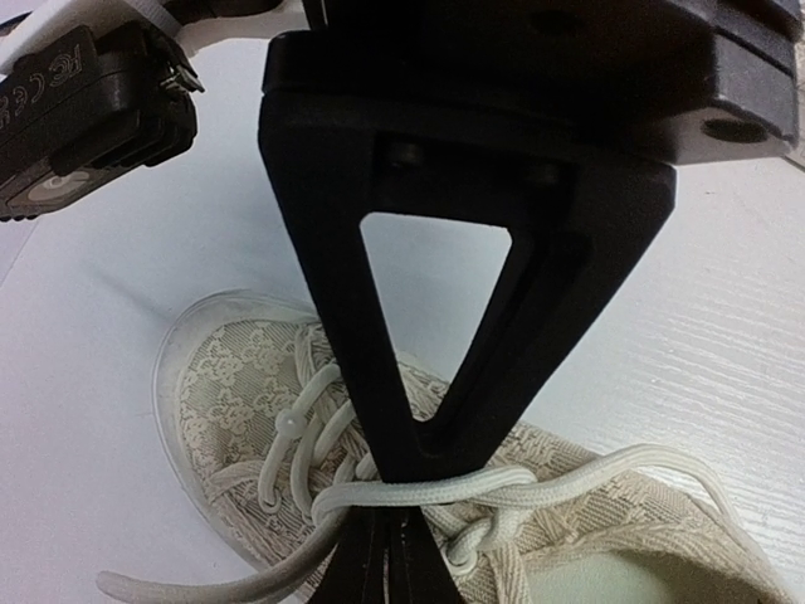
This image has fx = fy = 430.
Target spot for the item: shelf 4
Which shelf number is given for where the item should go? The item should go on shelf 4.
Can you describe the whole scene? A beige shoe with a floral pattern on its toe lies on a white surface, partly on a plain area and partly near a wood-grain texture. A black gripper reaches down from the top of the view to the pale laces, one end of which trails off to the lower left. A small black device with printed markings is visible at the upper left.
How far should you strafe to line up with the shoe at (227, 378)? 6.1 cm left.
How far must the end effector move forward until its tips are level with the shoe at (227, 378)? 5.8 cm.
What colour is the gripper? Black
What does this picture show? A black robotic gripper is positioned over a beige lace-up shoe, with a pale shoelace at its fingers.
